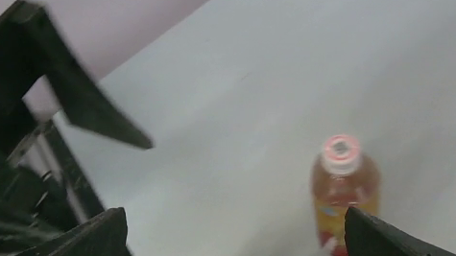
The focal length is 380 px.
If the white cap at pixel (341, 152) were pushed sideways toward the image's middle, would it go left or right? Answer: Left
Hit the white cap at pixel (341, 152) sideways toward the farthest side edge of the frame. Which way is that, right or left? Answer: Left
